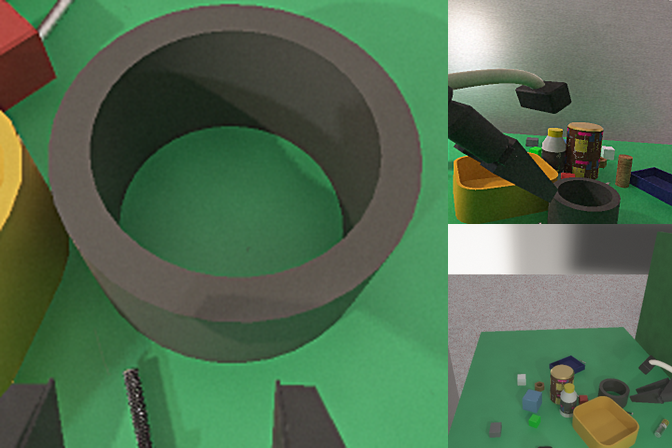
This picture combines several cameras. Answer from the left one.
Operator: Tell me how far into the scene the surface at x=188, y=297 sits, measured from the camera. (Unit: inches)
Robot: I'd say 4.9 inches.
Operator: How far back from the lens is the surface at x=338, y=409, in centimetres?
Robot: 16.0 centimetres from the camera.
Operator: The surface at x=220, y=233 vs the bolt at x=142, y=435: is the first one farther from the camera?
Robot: yes
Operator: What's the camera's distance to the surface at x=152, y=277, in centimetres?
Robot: About 12.6 centimetres.
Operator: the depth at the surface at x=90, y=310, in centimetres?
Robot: Close to 17.2 centimetres.
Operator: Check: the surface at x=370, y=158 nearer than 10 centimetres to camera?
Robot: no
